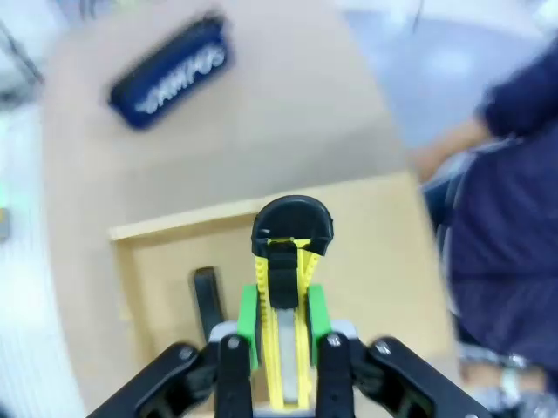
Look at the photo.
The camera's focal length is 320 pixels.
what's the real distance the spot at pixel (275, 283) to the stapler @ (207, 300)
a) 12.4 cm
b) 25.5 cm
b) 25.5 cm

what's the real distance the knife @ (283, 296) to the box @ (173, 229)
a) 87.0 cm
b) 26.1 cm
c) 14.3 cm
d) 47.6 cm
b) 26.1 cm

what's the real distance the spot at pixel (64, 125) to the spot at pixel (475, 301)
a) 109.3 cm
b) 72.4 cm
b) 72.4 cm

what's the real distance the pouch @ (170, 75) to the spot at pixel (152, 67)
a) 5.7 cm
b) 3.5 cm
b) 3.5 cm

